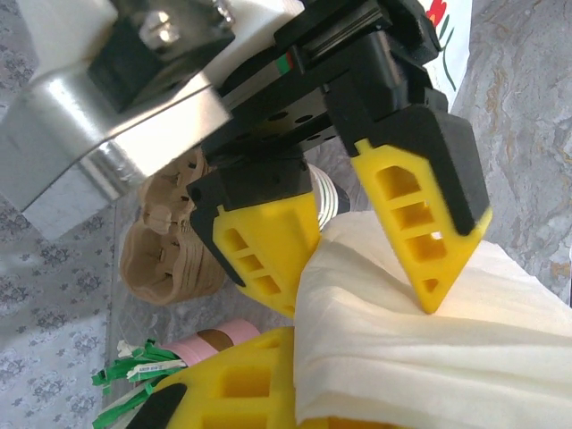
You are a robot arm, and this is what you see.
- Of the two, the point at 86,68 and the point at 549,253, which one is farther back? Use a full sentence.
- Between the point at 549,253 and the point at 86,68, the one that lies farther from the camera is the point at 549,253.
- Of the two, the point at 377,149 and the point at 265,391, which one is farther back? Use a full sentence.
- Between the point at 265,391 and the point at 377,149, the one that lies farther from the camera is the point at 377,149.
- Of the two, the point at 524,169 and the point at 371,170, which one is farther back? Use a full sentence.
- Between the point at 371,170 and the point at 524,169, the one that lies farther from the camera is the point at 524,169.
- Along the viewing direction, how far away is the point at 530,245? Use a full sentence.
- In this image, the depth of the point at 530,245 is roughly 15.4 inches.
